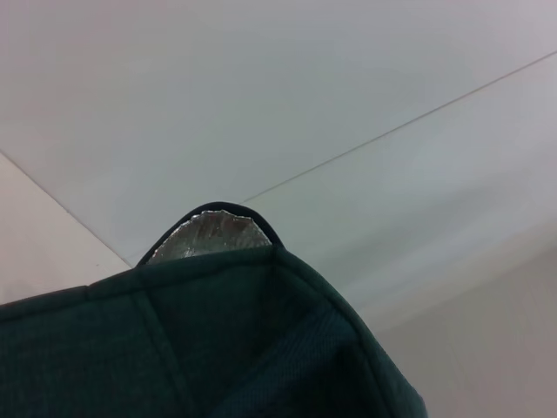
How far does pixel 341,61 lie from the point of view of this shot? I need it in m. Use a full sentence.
Pixel 341,61 sits 0.529 m from the camera.
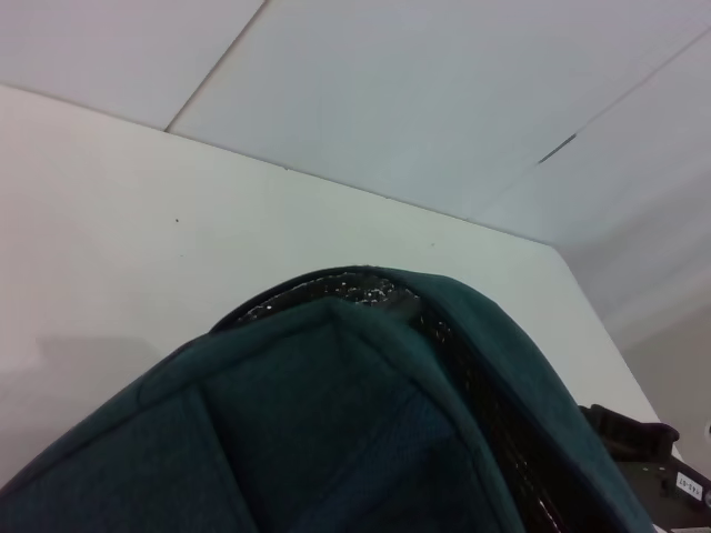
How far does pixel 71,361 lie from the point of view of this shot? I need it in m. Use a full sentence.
Pixel 71,361 sits 0.325 m from the camera.
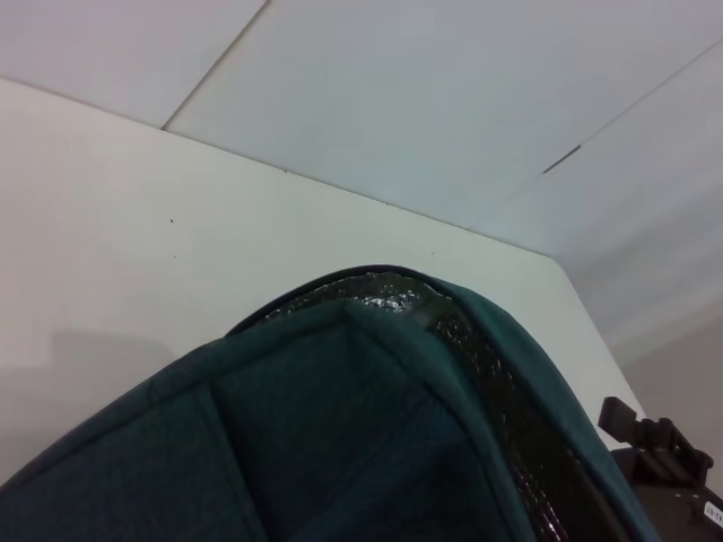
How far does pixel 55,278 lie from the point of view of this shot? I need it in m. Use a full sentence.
Pixel 55,278 sits 0.343 m from the camera.
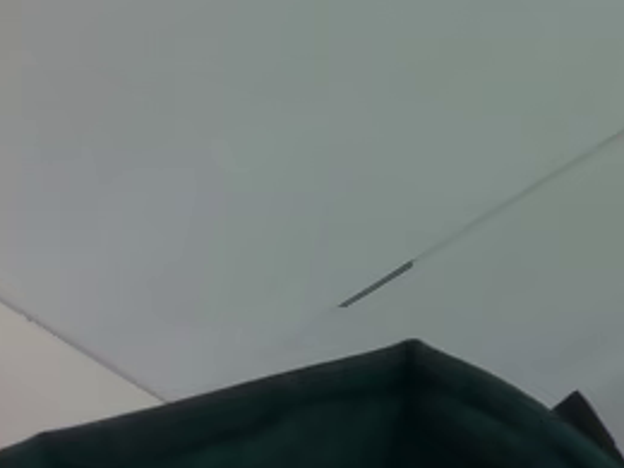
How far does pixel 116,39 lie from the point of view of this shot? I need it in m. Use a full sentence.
Pixel 116,39 sits 0.533 m from the camera.
